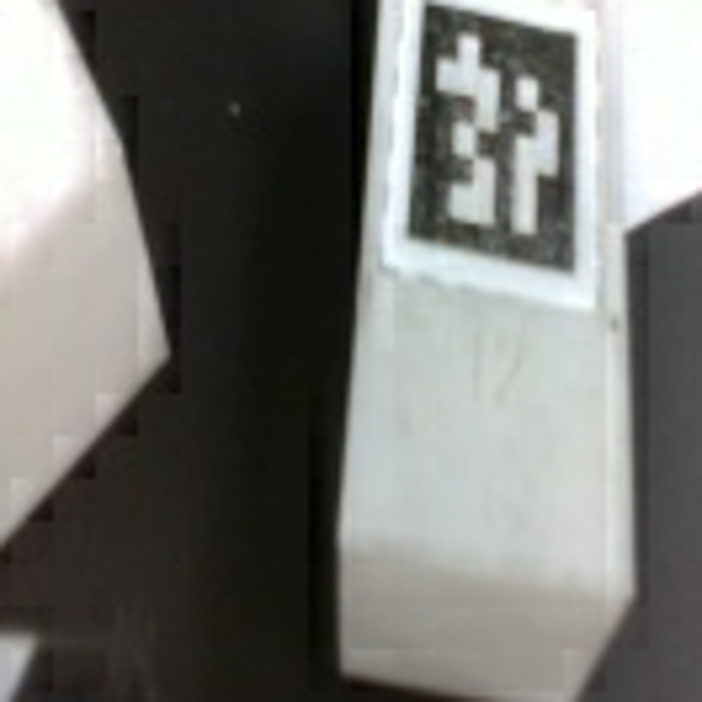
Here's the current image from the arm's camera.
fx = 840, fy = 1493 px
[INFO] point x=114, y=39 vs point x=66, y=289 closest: point x=66, y=289
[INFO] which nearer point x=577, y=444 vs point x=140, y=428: point x=577, y=444
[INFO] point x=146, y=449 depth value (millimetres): 121
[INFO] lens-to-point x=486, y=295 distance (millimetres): 91
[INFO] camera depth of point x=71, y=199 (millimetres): 97
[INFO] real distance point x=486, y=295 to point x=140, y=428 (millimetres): 54
